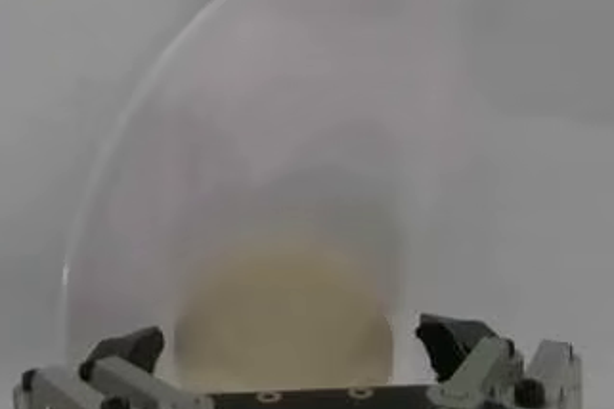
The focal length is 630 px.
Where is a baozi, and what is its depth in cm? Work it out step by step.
Location: (284, 314)
Opposite edges: (179, 318), (383, 310)
Span in pixels = √((383 - 179)² + (318 - 310)²) = 204 px
Actual span ≈ 7.8 cm
Distance from the camera = focal length × actual span / span in pixels = 630 × 7.8 / 204 = 24.1 cm
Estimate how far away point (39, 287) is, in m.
0.233
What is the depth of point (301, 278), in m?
0.237
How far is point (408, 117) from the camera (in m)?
0.237
